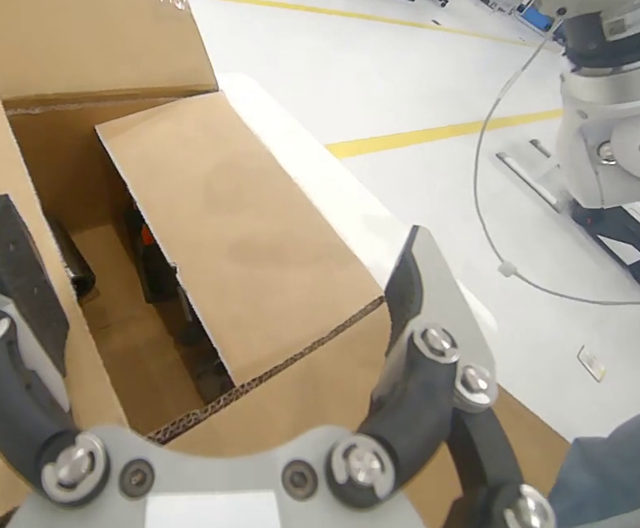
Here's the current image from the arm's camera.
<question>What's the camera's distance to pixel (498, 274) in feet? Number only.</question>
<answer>6.5</answer>
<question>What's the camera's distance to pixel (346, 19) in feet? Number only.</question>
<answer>10.3</answer>
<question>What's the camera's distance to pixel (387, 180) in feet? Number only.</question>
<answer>6.6</answer>
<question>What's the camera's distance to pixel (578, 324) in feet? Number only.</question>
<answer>6.7</answer>
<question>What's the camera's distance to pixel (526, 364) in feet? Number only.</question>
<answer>5.6</answer>
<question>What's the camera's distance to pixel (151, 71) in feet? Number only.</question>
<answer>0.9</answer>
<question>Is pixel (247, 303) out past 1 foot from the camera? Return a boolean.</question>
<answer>false</answer>
